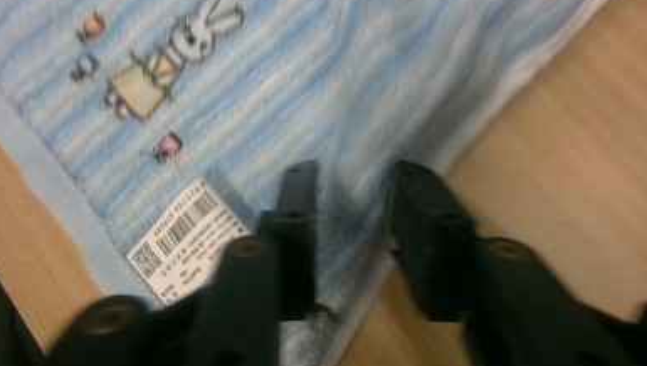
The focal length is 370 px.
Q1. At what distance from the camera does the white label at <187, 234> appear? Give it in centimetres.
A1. 13.1 centimetres

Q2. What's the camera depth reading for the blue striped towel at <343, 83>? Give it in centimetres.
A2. 11.2 centimetres

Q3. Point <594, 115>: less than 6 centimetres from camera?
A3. nope

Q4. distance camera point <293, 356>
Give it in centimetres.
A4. 10.0 centimetres

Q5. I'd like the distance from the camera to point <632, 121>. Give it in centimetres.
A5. 12.1 centimetres

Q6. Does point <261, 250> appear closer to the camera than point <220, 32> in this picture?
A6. yep

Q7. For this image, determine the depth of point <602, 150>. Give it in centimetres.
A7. 12.1 centimetres

